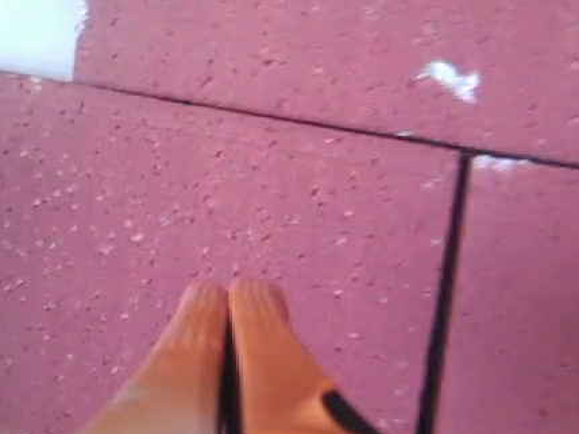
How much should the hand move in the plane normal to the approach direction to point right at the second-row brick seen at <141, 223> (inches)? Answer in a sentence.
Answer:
The in-plane displacement from the gripper axis to the second-row brick seen at <141, 223> amounts to 1.1 in to the left and 0.9 in down.
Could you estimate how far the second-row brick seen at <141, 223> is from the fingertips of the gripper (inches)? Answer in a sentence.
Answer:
The Euclidean distance from the gripper fingertips to the second-row brick seen at <141, 223> is 3.7 in.
